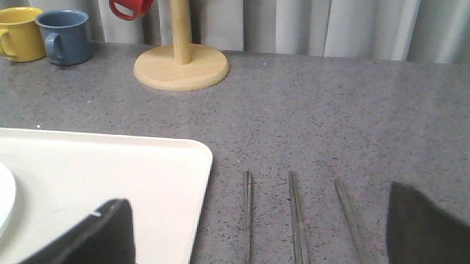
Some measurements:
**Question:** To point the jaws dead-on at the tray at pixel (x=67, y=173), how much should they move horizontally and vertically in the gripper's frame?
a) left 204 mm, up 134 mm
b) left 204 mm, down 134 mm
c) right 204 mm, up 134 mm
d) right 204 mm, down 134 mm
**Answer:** b

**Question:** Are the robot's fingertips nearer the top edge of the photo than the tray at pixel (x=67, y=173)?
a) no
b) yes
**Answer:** a

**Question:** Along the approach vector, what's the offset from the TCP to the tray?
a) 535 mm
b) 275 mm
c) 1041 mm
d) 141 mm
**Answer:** b

